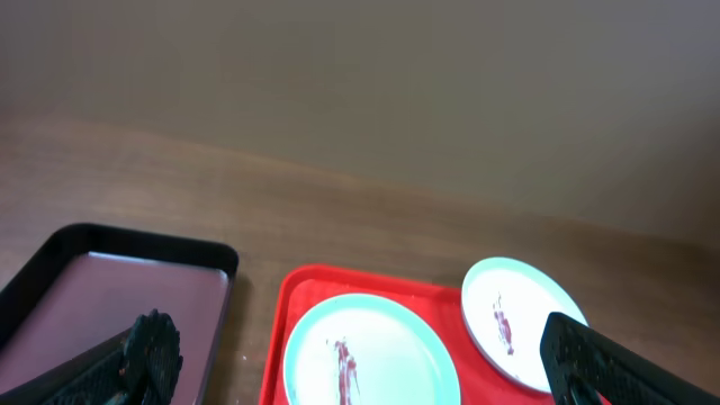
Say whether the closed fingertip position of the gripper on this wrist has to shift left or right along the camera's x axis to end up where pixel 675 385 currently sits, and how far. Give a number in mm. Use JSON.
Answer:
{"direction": "right", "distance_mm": 53}

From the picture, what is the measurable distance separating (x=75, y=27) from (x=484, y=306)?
68.4 centimetres

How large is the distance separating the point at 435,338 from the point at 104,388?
0.393 m

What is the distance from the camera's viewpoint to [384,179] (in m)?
0.691

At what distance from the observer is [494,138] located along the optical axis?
644mm

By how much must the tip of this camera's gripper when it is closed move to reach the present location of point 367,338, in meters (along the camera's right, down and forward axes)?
(0.008, 0.119, 0.319)

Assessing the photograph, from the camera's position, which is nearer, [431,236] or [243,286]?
[243,286]

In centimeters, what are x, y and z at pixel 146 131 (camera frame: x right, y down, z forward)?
(-36.1, -12.2, 61.2)

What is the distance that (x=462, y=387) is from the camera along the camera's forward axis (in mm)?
401

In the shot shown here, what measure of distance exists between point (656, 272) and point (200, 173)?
33.94 inches

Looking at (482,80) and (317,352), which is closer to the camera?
(317,352)

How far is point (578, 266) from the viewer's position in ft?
2.139

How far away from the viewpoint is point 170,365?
0.298 ft

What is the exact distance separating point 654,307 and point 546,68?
448 millimetres

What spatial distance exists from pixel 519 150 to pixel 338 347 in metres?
0.479

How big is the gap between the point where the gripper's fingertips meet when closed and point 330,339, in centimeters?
32.8

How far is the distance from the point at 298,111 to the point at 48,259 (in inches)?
14.95

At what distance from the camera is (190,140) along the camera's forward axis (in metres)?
0.627

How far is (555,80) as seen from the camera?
1.899ft

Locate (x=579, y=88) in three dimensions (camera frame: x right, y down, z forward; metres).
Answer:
(0.356, -0.187, 0.588)

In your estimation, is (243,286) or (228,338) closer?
(228,338)

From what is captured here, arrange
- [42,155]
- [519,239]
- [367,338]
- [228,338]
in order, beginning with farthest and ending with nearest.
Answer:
[519,239], [42,155], [367,338], [228,338]

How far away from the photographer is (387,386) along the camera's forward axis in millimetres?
378

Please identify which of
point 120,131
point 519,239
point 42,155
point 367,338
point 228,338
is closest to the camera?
point 228,338

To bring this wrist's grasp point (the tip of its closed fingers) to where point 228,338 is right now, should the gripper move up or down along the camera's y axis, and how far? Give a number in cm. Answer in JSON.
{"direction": "down", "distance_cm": 10.5}

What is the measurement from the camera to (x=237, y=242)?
48.2 centimetres

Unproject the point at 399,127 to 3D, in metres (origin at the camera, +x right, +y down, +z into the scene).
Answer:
(0.067, -0.130, 0.625)
